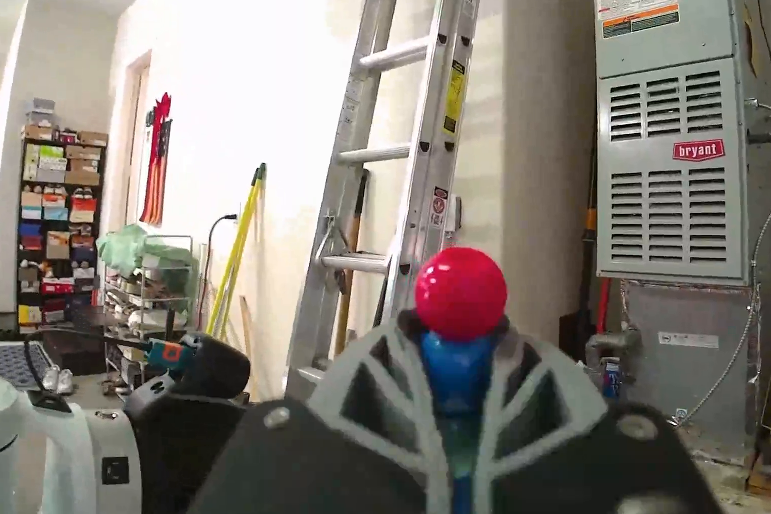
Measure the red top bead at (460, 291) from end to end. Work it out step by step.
Real span ≈ 2.0 cm
Edges: (460, 247), (460, 341)
Apparent span = 341 - 247 = 94 px
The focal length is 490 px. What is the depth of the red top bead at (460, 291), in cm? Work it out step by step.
Distance from the camera = focal length · real span / apparent span = 490 · 2.0 / 94 = 10.4 cm
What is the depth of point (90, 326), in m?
3.584
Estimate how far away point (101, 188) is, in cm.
442.4
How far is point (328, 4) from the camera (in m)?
2.066
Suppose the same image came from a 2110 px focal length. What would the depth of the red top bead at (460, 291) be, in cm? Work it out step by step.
Distance from the camera = focal length · real span / apparent span = 2110 · 2.0 / 94 = 44.9 cm
